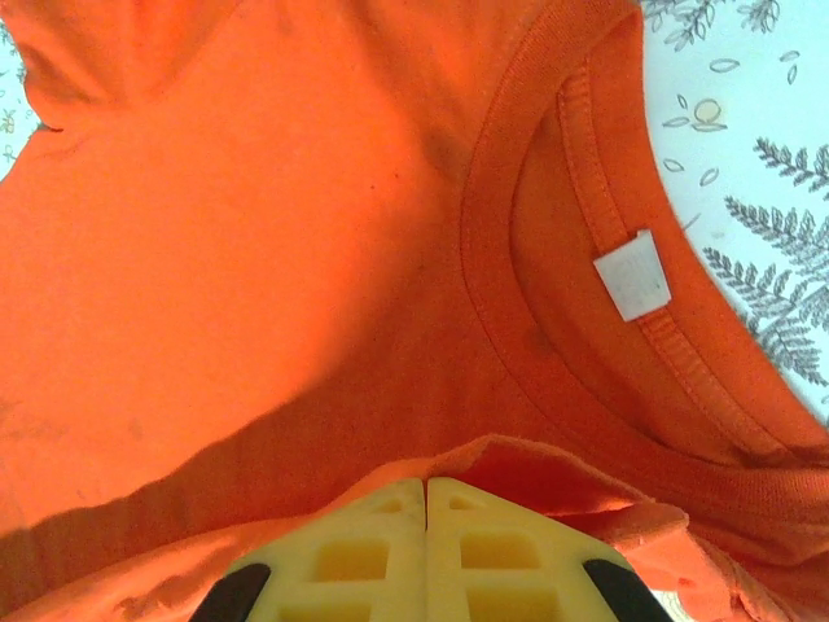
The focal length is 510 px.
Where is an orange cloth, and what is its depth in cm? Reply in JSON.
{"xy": [303, 294], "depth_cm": 24.2}
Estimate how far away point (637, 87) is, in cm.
17.3
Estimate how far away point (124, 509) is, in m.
0.330
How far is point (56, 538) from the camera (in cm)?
36.5
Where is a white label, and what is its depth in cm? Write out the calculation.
Pixel: (631, 272)
Edge pixels: (621, 246), (653, 310)
Size in the image = √((653 − 621)² + (310 − 246)²) = 72 px
Real size ≈ 2.6 cm
Depth = focal length × real size / size in the image = 510 × 2.6 / 72 = 18.4 cm
